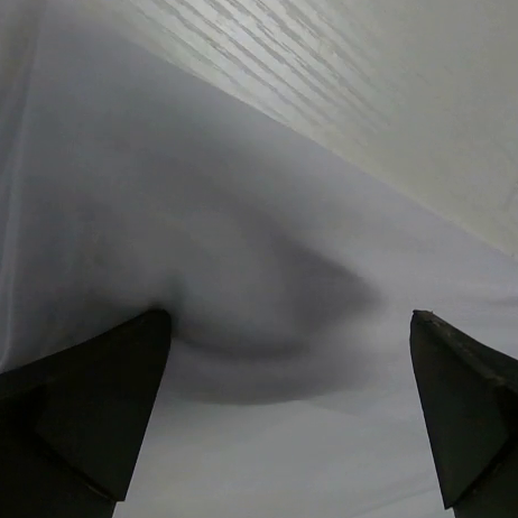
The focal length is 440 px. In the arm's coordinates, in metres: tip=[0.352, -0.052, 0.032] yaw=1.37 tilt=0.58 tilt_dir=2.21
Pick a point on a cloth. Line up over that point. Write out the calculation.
Cloth: pixel (128, 190)
Going straight down, the gripper lands at: (268, 296)
Error right in the picture ~ -0.042 m
Error up in the picture ~ 0.045 m
Picture right, in the arm's axes = (cos(yaw), sin(yaw)) = (cos(1.37), sin(1.37)) = (0.199, 0.980)
Picture up, in the arm's axes = (-sin(yaw), cos(yaw)) = (-0.980, 0.199)
Move = error right * picture right + error up * picture up = -0.042 * (0.199, 0.980) + 0.045 * (-0.980, 0.199) = (-0.052, -0.032) m
Goal = tip + move = (0.352, -0.052) + (-0.052, -0.032) = (0.300, -0.084) m
Length of the move = sqrt((-0.052)**2 + (-0.032)**2) = 0.061 m
Lined up to begin with (within 0.02 m)? 0.061 >= 0.02, so no
